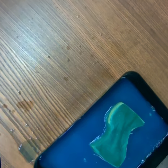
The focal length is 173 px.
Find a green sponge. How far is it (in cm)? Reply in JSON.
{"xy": [118, 131], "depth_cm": 34.6}
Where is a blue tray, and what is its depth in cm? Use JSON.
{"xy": [135, 77], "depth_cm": 35.5}
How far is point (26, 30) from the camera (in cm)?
34.1
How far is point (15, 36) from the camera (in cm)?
33.7
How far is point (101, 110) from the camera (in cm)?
36.2
